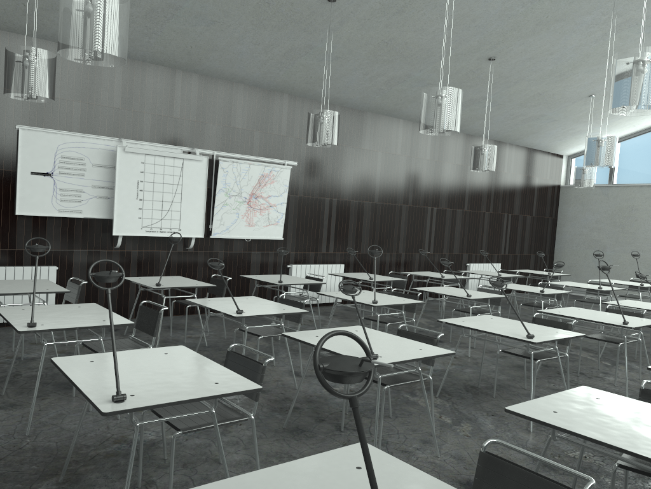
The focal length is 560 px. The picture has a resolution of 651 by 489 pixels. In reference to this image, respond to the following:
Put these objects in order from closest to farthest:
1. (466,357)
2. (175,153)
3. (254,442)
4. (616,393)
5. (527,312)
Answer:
(254,442), (616,393), (466,357), (175,153), (527,312)

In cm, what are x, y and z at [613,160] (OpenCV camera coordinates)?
(343, -100, 670)

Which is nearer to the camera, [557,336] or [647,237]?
[557,336]

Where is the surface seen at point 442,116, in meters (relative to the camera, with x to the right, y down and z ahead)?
(1.00, -1.10, 4.84)

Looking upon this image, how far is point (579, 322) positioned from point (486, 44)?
15.1 ft

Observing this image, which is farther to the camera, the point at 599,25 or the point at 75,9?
the point at 599,25

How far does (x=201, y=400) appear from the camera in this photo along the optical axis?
236 centimetres

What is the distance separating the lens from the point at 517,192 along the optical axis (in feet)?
40.3

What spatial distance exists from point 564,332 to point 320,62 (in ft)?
16.2

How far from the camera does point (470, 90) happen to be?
9120mm

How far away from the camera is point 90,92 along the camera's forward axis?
6732 mm

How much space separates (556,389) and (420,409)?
157cm

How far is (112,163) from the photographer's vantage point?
22.6 feet

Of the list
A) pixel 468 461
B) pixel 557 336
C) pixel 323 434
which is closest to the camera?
pixel 468 461

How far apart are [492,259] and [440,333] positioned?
8595 mm

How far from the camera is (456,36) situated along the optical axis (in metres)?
7.44

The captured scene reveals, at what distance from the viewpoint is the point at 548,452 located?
12.1 ft

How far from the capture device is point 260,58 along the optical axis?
739cm

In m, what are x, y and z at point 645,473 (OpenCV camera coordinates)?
(1.42, 1.01, 2.50)

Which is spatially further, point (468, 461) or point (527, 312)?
point (527, 312)

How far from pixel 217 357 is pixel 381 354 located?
2713 mm

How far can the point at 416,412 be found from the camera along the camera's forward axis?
429cm

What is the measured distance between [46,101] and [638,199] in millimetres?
11595
